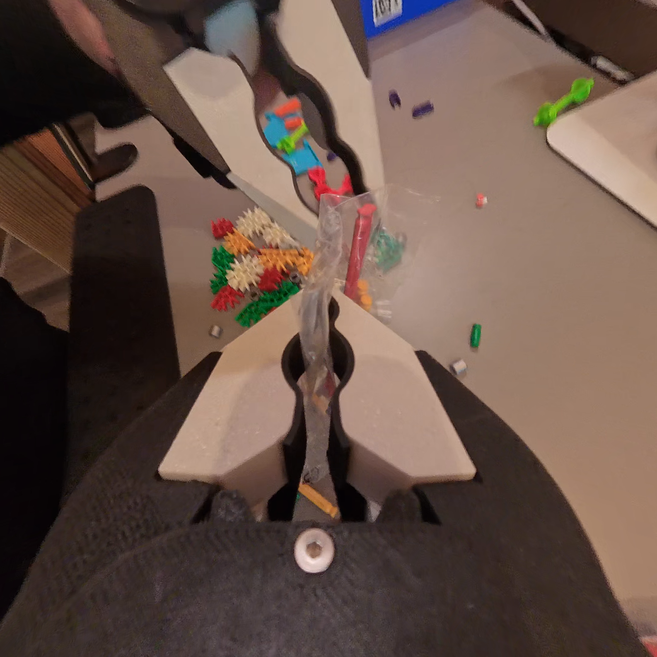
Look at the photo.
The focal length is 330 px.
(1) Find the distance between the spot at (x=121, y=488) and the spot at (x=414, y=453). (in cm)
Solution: 5.6 centimetres.
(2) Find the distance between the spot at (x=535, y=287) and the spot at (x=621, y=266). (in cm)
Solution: 6.3 centimetres.
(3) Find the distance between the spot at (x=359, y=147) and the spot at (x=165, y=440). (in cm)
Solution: 13.7 centimetres.
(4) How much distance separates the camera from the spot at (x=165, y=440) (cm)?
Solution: 6.9 centimetres.
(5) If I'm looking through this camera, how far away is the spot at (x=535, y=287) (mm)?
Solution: 265 millimetres.
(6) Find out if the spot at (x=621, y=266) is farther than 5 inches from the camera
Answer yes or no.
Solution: Yes.
